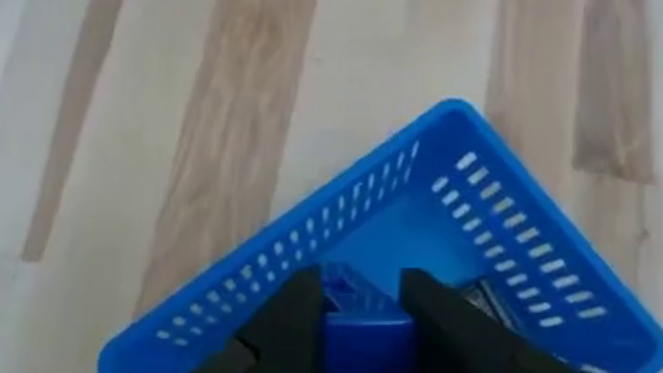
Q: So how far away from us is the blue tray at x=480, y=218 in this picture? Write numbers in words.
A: Twenty-three centimetres
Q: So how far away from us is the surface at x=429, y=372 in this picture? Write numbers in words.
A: Eight centimetres
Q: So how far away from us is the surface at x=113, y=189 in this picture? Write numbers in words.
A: Twenty-four centimetres
